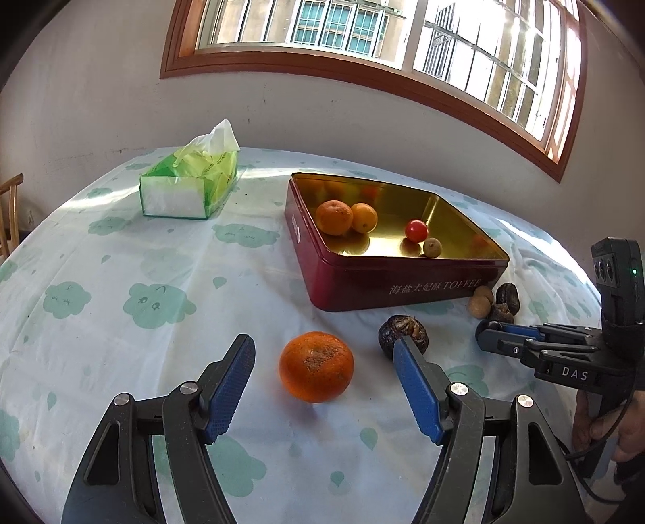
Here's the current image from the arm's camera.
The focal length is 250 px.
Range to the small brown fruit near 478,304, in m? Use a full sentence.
Measured from the camera, the small brown fruit near 478,304 is 0.207 m away.
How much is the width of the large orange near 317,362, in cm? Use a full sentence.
To grasp the large orange near 317,362, the gripper must open about 3.9 cm.
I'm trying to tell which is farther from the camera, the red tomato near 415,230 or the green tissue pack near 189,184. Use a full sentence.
Of the red tomato near 415,230 and the green tissue pack near 189,184, the one with the larger depth is the red tomato.
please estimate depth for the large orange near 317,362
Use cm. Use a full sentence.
The range from the camera to the large orange near 317,362 is 12.1 cm.
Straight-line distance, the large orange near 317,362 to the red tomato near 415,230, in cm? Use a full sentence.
distance from the large orange near 317,362 to the red tomato near 415,230 is roughly 23.3 cm
